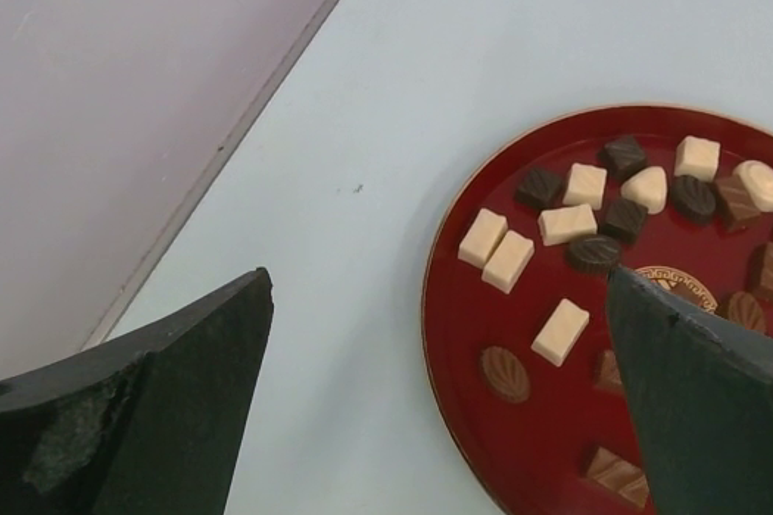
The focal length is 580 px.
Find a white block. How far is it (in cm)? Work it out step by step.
Pixel: (567, 321)
Opposite edges: (545, 357), (577, 306)
Size in the image = √((577 - 545)² + (357 - 306)²) = 60 px
Physical size ≈ 3.7 cm
Depth = focal length · physical size / size in the image = 580 · 3.7 / 60 = 35.8 cm
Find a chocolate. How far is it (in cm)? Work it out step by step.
Pixel: (623, 156)
Opposite edges: (612, 141), (634, 173)
Size in the image = √((634 - 612)² + (173 - 141)²) = 39 px
Physical size ≈ 2.7 cm
Depth = focal length · physical size / size in the image = 580 · 2.7 / 39 = 40.2 cm
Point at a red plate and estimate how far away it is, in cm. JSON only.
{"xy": [529, 450], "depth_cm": 32.7}
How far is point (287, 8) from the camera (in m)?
0.517
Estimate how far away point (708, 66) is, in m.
0.456
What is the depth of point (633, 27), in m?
0.480
